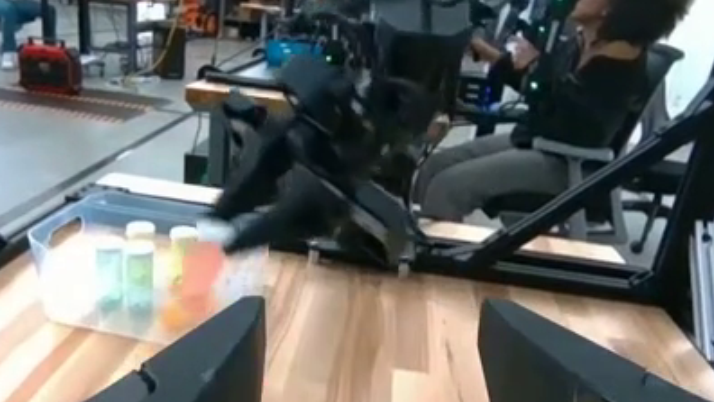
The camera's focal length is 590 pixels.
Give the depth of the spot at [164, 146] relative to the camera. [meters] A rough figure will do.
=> 3.81 m
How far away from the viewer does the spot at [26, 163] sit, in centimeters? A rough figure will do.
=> 327 cm
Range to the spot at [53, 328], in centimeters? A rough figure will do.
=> 51 cm
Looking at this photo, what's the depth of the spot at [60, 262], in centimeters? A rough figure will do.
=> 51 cm
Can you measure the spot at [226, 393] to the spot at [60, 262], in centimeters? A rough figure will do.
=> 50 cm
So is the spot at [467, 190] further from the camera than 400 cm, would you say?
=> No
